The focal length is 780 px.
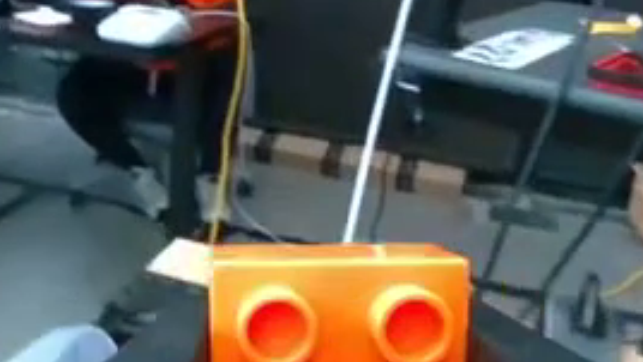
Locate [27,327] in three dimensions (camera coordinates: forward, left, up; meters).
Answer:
(1.968, 0.776, -0.386)

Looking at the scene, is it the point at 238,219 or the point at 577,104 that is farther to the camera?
the point at 238,219

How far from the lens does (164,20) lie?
1.79 metres

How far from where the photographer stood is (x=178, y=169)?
2272 millimetres

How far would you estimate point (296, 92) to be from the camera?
10.819 feet

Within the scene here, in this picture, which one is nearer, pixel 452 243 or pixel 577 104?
pixel 577 104

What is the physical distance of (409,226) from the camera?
2.88 metres

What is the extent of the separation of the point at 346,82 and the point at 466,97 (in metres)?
2.43

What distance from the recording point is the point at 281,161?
11.024ft

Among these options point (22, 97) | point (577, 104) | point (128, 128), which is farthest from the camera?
point (22, 97)

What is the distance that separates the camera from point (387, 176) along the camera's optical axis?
3.23m

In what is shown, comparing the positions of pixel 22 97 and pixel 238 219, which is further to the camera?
pixel 22 97

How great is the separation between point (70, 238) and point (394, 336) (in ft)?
8.26

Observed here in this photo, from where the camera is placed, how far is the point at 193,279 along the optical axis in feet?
2.05

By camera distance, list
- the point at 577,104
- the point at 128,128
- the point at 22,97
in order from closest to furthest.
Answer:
the point at 577,104
the point at 128,128
the point at 22,97

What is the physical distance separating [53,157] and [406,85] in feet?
8.19

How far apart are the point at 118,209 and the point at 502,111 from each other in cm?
209.3

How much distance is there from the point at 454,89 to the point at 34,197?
2.19m

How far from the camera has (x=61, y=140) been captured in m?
3.27

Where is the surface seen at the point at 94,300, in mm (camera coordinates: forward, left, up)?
(2127, 641, -338)

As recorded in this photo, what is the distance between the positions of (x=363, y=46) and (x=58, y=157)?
4.324 ft

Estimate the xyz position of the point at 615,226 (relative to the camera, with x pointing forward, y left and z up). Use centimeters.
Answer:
(304.3, -109.3, -17.4)

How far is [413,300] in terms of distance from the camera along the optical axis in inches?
3.75
